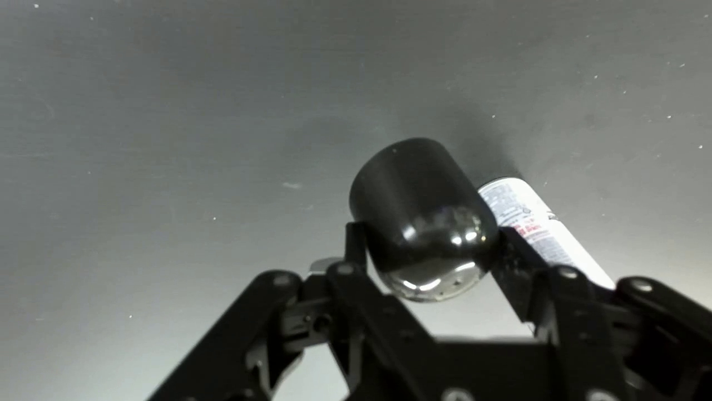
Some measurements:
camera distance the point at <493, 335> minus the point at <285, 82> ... 23 centimeters
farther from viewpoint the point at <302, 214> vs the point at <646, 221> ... The point at <646, 221>
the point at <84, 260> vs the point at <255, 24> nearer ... The point at <255, 24>
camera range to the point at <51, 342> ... 29 centimeters
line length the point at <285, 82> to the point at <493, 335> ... 36 centimeters
